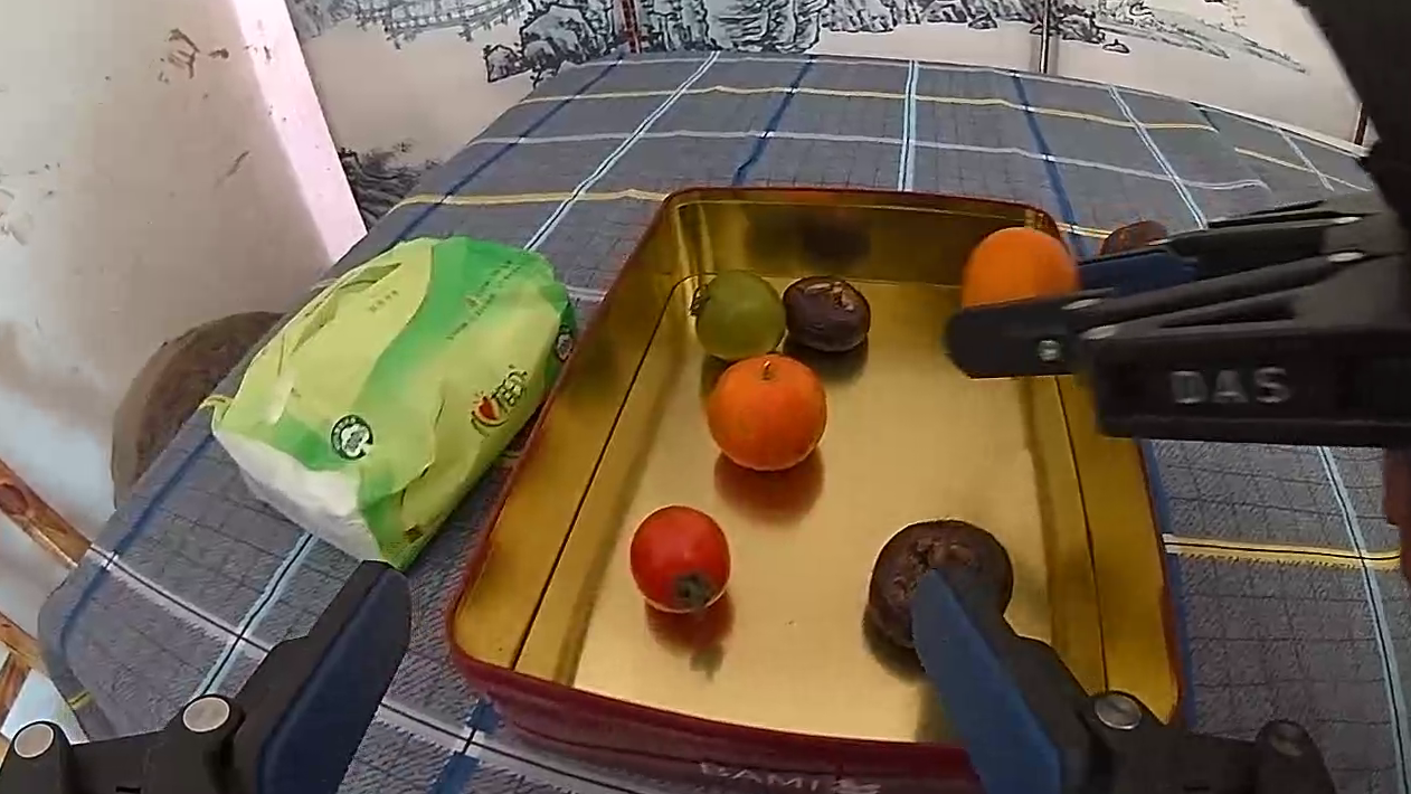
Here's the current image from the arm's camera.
Question: Would a student be correct in claiming the camera is closer to the dark wrinkled fruit at pixel column 824, row 309 than to the red tomato at pixel column 675, row 550?
Answer: no

Question: Turn the image a quarter turn counterclockwise. Which of the red tomato at pixel column 675, row 550 or the green fruit at pixel column 737, row 309 would then be further left?
Answer: the green fruit

